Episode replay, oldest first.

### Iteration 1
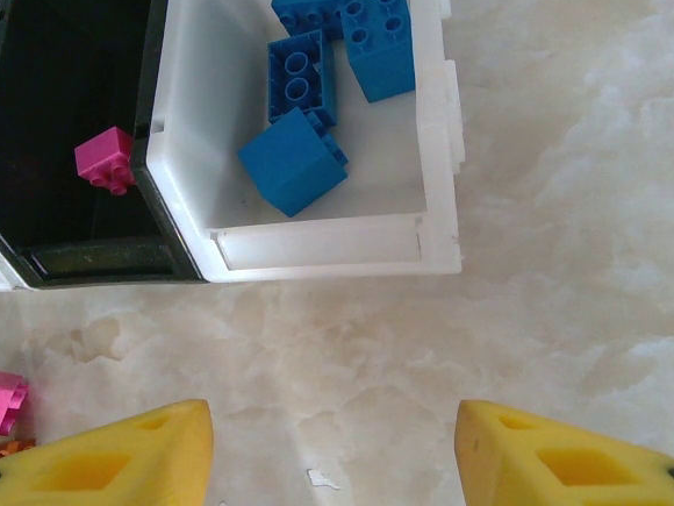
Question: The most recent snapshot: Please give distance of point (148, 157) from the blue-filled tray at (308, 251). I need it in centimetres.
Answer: 8 centimeters


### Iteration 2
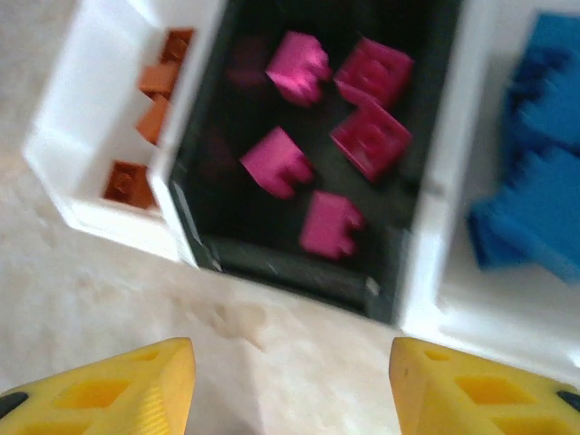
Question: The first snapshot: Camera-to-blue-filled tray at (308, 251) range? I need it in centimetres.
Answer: 20 centimeters

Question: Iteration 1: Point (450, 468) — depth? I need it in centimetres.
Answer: 20 centimeters


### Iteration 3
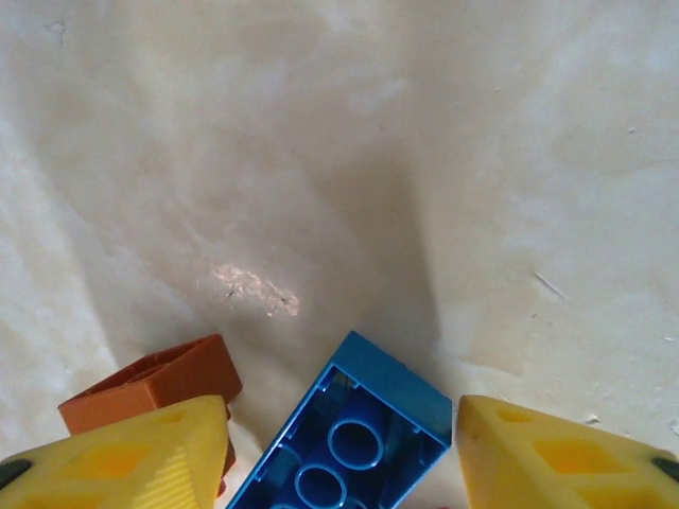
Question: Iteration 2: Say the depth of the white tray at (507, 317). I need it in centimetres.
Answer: 14 centimeters

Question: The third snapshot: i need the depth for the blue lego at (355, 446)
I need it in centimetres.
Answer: 10 centimeters

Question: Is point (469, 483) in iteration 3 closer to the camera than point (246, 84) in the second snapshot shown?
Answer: Yes

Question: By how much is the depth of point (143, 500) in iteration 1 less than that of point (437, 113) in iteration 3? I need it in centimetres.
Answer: 4 centimeters

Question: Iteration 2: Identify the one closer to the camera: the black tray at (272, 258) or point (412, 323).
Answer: Point (412, 323)

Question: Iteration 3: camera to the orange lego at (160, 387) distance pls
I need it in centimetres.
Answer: 10 centimeters

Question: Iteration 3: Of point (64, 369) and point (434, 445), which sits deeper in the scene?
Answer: Point (64, 369)

